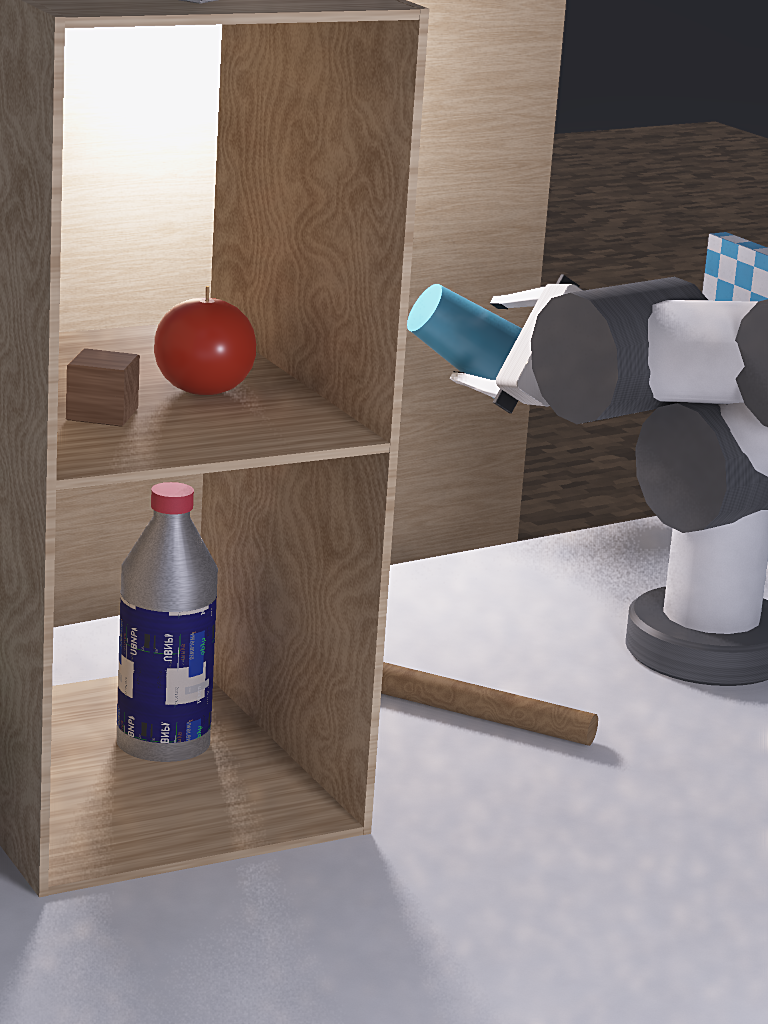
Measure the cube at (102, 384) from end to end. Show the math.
Physical size ≈ 4.9 cm
Endpoints: (98, 423), (106, 351)
Size in pixels = √((106 - 98)² + (423 - 351)²) = 72 px
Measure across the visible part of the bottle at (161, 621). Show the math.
Physical size ≈ 6.8 cm
Endpoints: (120, 620), (215, 623)
Size in pixels = √((215 - 120)² + (623 - 620)²) = 95 px
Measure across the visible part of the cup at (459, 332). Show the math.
Physical size ≈ 5.5 cm
Endpoints: (445, 359), (475, 304)
Size in pixels = √((475 - 445)² + (359 - 304)²) = 63 px
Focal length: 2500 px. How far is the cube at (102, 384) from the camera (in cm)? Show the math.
Distance from the camera = focal length · physical size / size in pixels = 2500 · 4.9 / 72 = 170.1 cm
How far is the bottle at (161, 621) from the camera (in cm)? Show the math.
Distance from the camera = focal length · physical size / size in pixels = 2500 · 6.8 / 95 = 178.9 cm
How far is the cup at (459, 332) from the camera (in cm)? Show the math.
Distance from the camera = focal length · physical size / size in pixels = 2500 · 5.5 / 63 = 218.3 cm
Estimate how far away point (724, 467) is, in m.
1.935
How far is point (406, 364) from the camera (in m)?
2.501
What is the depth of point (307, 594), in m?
1.770
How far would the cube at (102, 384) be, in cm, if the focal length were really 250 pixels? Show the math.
Distance from the camera = focal length · physical size / size in pixels = 250 · 4.9 / 72 = 17.0 cm
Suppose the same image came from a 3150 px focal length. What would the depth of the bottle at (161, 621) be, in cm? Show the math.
Distance from the camera = focal length · physical size / size in pixels = 3150 · 6.8 / 95 = 225.5 cm
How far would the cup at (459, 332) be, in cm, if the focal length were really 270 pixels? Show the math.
Distance from the camera = focal length · physical size / size in pixels = 270 · 5.5 / 63 = 23.6 cm
